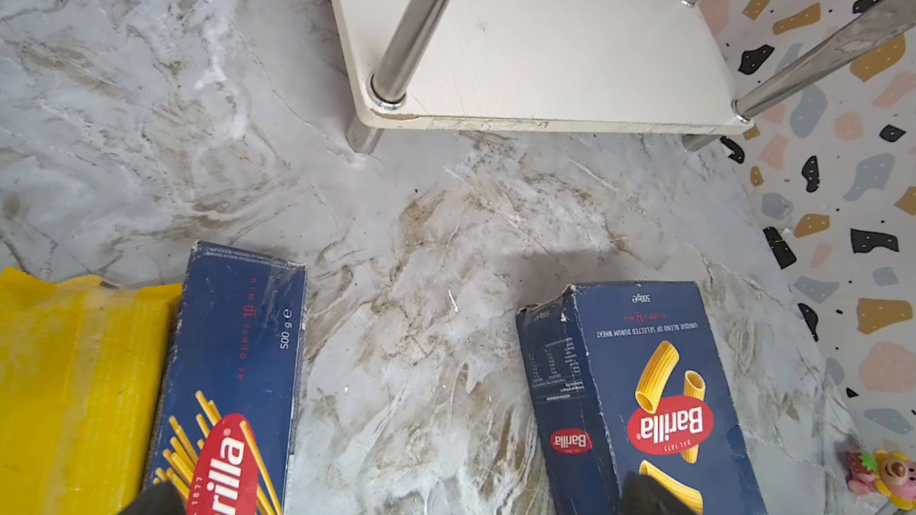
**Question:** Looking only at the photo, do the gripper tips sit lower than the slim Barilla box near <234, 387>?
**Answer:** Yes.

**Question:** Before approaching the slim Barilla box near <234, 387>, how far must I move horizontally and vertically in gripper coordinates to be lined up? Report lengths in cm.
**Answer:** The gripper should go 9.4 cm to the left and 8.4 cm down.

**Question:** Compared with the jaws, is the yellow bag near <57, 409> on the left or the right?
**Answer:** Left, as far as I can tell.

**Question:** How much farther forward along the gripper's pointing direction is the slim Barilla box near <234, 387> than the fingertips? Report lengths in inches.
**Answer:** 4.8 in in the pointing direction.

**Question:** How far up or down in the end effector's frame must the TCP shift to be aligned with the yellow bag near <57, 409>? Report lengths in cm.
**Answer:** For the arm to point straight at the yellow bag near <57, 409>, its up/down shift in the end effector's frame is 7.7 cm down.

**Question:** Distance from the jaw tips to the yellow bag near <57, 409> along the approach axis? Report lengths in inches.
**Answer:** 4.0 in from the fingertips.

